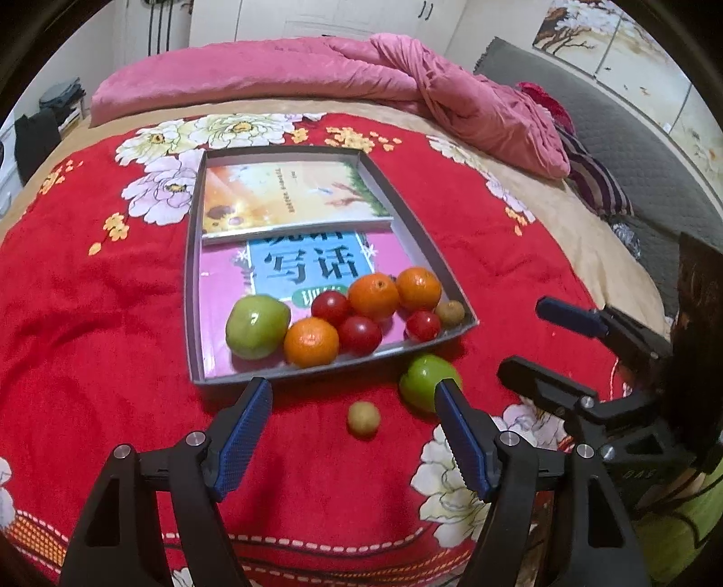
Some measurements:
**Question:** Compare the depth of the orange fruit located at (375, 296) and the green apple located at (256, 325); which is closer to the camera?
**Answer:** The green apple

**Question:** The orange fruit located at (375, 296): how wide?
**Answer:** 3.7cm

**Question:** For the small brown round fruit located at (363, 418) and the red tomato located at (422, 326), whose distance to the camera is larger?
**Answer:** The red tomato

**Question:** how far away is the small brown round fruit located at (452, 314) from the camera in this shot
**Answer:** 22.6cm

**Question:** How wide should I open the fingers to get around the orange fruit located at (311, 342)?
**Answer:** 3.8cm

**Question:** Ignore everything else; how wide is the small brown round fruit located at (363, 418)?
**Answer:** 2.3cm

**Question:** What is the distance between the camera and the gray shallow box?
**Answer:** 29.2cm

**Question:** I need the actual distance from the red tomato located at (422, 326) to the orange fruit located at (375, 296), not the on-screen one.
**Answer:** 4.7cm

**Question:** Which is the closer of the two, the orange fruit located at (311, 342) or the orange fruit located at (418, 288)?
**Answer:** The orange fruit located at (311, 342)

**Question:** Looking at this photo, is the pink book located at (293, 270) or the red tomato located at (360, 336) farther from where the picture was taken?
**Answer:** The pink book

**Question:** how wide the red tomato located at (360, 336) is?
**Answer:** 3.2cm

